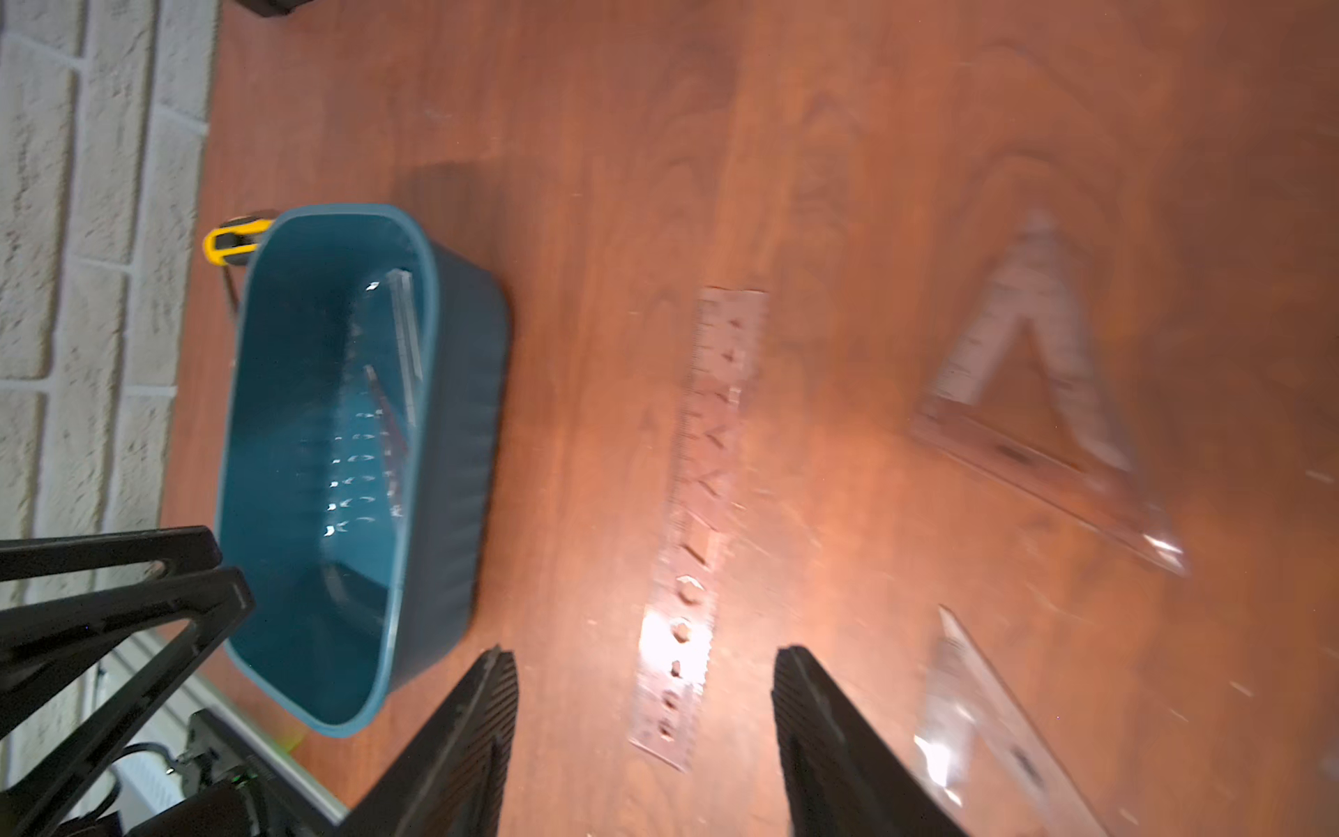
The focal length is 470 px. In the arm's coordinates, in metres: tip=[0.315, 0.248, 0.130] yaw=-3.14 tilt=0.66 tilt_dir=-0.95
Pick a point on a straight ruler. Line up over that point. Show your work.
Straight ruler: at (676, 623)
Going straight down, the gripper lands at: (769, 556)
Gap right in the picture ≈ -0.044 m
Gap up in the picture ≈ -0.034 m
Picture right, in the arm's axes = (cos(yaw), sin(yaw)) = (cos(-3.14), sin(-3.14)) = (-1.000, -0.002)
Picture up, in the arm's axes = (-sin(yaw), cos(yaw)) = (0.002, -1.000)
Move = gap right * picture right + gap up * picture up = -0.044 * (-1.000, -0.002) + (-0.034) * (0.002, -1.000) = (0.044, 0.034) m
New position = tip + move = (0.315, 0.248) + (0.044, 0.034) = (0.359, 0.282) m
Distance to move = sqrt(0.044^2 + 0.034^2) = 0.056 m
Lined up already (within 0.02 m)? 0.056 >= 0.02, so no
